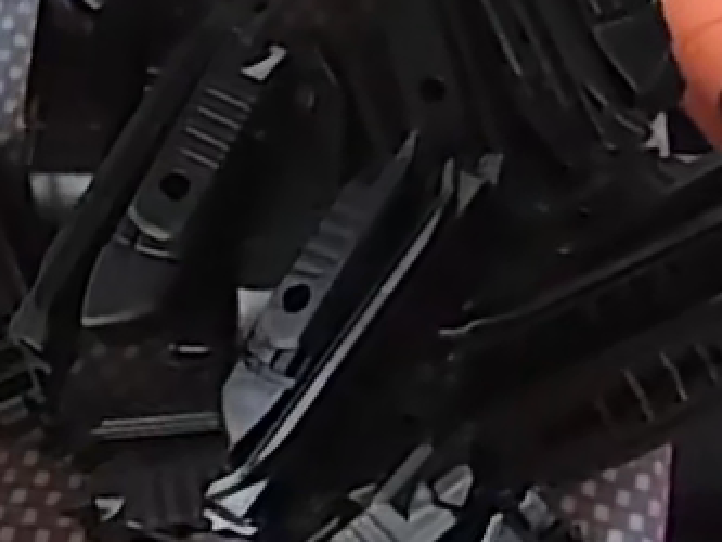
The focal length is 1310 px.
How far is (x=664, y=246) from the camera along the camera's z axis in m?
0.246

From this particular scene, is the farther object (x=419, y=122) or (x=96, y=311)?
(x=419, y=122)

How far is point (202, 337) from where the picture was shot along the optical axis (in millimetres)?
258

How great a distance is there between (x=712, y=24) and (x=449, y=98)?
51.0 cm

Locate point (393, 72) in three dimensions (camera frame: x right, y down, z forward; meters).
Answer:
(0.007, -0.040, 0.265)

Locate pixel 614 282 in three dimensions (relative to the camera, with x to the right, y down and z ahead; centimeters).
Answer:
(4.8, 0.2, 24.6)

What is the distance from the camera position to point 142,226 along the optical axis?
238mm

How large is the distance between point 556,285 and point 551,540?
4.7 cm

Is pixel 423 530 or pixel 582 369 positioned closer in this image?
pixel 423 530

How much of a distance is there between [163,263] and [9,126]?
76 mm

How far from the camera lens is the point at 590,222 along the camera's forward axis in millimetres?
254

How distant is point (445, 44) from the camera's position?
26.7 cm

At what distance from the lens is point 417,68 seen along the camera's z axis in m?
0.265

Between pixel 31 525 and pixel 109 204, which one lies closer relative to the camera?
pixel 109 204

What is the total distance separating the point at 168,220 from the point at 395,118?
5.2 cm

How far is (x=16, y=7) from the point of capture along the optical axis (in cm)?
29.8

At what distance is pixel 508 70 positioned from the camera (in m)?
0.266

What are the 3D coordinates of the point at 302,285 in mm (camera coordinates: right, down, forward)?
(-10, 3, 236)

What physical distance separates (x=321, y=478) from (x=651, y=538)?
6.9 cm

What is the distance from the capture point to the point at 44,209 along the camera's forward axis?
268 millimetres

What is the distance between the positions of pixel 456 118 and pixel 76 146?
0.076 meters
